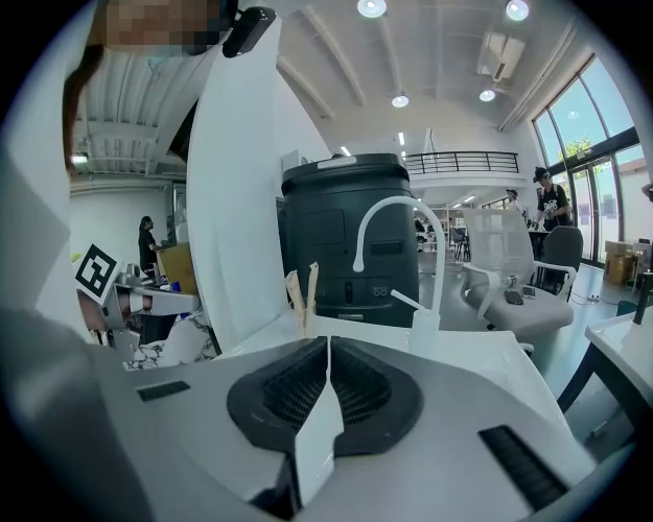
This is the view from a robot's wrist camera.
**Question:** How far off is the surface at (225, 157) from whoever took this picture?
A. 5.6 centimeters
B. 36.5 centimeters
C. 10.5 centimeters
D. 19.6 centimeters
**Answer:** B

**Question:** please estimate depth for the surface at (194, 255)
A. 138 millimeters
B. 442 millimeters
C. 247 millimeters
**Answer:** B

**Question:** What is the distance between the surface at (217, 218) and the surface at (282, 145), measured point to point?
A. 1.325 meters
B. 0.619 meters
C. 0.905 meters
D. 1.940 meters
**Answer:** D

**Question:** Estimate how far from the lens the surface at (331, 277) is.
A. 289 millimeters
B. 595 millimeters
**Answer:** B

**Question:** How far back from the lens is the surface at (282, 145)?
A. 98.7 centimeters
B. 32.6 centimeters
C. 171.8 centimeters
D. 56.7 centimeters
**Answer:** C

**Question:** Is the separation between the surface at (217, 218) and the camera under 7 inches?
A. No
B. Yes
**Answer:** A

